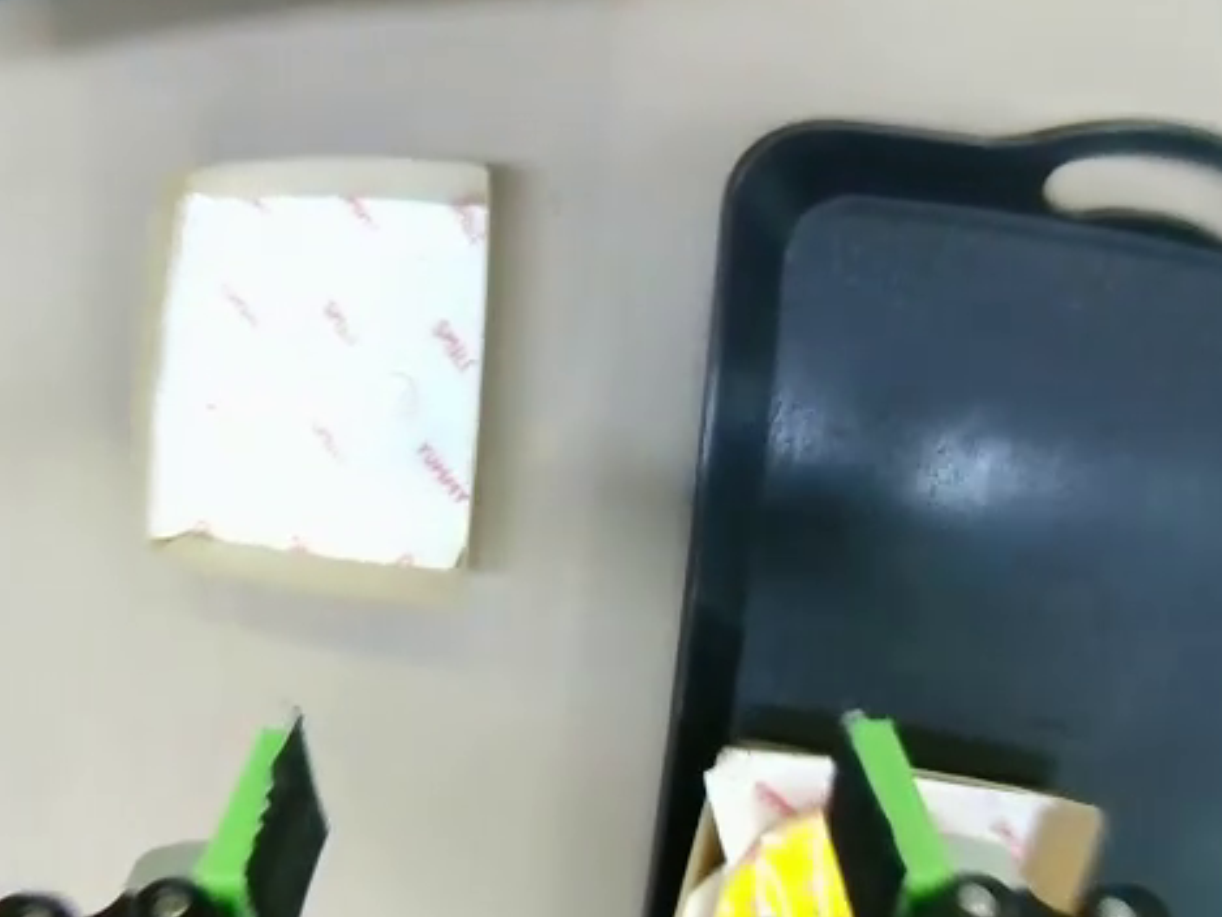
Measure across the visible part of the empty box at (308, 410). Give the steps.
True size ≈ 16.4 cm
Edges: (298, 586), (324, 157)
Size in the image = √((324 - 298)² + (586 - 157)²) = 430 px
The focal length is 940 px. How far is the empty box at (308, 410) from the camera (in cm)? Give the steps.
Distance from the camera = focal length · true size / size in the image = 940 · 16.4 / 430 = 35.9 cm
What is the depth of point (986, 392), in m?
0.280
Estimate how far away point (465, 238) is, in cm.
31.8
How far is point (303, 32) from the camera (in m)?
0.324
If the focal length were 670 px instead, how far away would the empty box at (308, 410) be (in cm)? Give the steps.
Distance from the camera = focal length · true size / size in the image = 670 · 16.4 / 430 = 25.6 cm
